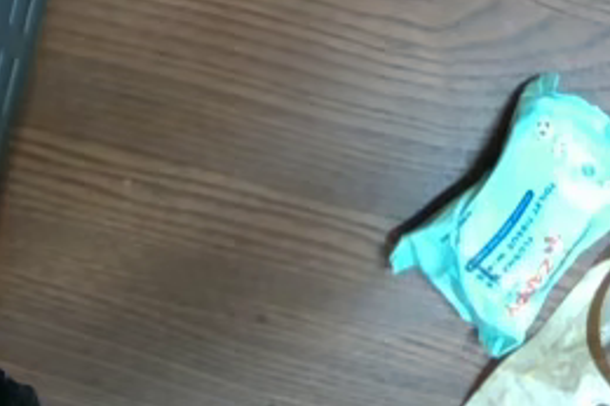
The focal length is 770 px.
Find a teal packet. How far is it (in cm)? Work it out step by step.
Pixel: (507, 235)
Edges: (451, 301), (605, 115)
Span in pixels = √((605 - 451)² + (301 - 115)²) = 241 px
Real span ≈ 11.6 cm
Depth = focal length · real span / span in pixels = 770 · 11.6 / 241 = 37.1 cm
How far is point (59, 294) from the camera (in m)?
0.372
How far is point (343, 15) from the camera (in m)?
0.384
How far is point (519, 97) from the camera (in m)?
0.388
